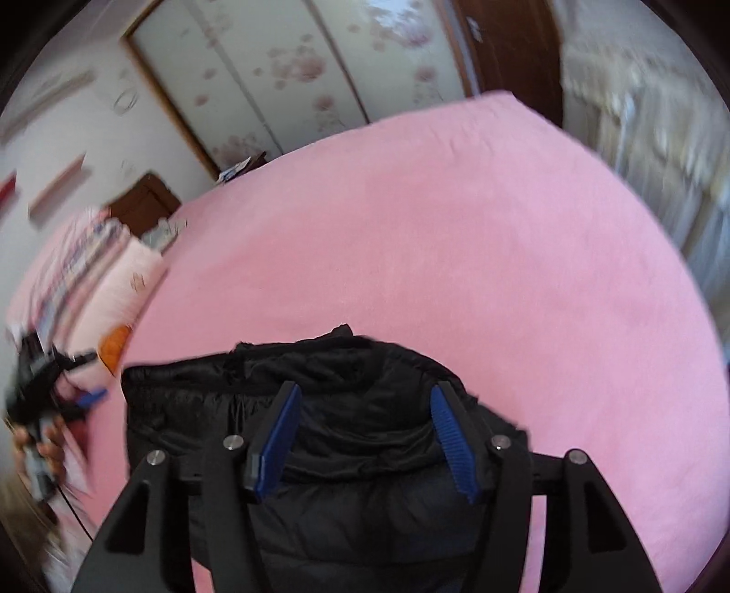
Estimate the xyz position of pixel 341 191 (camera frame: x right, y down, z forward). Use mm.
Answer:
(-65, -312, 679)

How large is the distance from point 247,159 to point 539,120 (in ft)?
5.96

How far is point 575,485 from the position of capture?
4.8cm

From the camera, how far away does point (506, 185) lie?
0.46 meters

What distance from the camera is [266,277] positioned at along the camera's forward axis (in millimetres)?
574

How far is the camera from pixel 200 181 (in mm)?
1786

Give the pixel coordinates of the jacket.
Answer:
(356, 456)

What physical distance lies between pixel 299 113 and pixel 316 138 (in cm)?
23.4

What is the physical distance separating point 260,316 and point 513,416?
44.8 cm

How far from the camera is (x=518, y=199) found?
42.9 centimetres

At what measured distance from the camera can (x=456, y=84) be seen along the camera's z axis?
1.26 metres

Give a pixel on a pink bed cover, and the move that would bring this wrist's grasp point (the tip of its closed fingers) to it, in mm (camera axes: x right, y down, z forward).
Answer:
[456,251], offset (140, -131, 286)

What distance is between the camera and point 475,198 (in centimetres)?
47.1

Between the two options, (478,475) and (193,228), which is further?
(193,228)

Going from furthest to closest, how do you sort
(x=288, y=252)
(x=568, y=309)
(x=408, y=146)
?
1. (x=408, y=146)
2. (x=288, y=252)
3. (x=568, y=309)

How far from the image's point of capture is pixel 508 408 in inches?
10.30

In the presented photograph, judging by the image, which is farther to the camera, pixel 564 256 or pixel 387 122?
pixel 387 122

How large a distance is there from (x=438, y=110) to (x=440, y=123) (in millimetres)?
193

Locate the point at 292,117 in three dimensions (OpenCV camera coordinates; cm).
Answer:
(-51.0, -133.5, 153.9)
